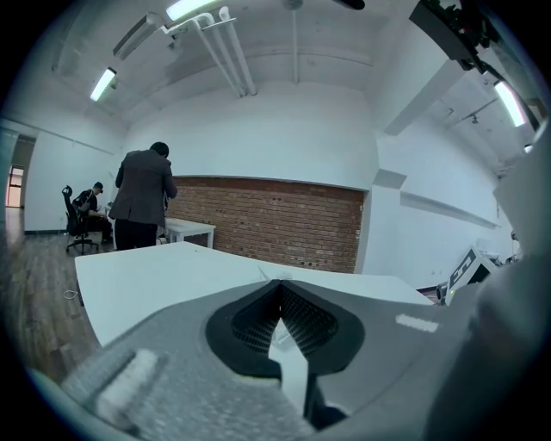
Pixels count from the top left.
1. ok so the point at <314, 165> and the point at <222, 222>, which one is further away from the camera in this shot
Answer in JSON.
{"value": "point at <222, 222>"}
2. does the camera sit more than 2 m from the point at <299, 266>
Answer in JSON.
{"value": false}
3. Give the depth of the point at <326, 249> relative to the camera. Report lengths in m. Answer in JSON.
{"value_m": 1.47}
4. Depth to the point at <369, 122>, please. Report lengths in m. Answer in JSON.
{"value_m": 1.24}
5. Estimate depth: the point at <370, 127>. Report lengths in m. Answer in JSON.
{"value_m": 1.25}
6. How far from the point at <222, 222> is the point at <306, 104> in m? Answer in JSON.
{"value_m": 1.93}
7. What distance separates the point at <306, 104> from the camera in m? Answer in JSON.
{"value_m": 1.37}
